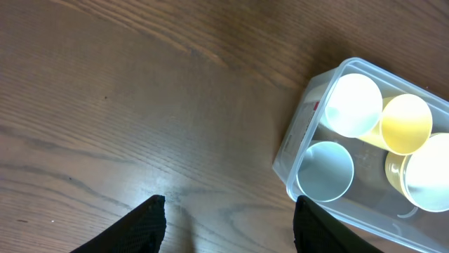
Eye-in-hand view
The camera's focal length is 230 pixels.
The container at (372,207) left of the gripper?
no
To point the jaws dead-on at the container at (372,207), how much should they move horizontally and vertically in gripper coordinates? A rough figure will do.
10 inches to the right, then 9 inches down
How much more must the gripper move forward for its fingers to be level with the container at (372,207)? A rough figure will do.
9 inches
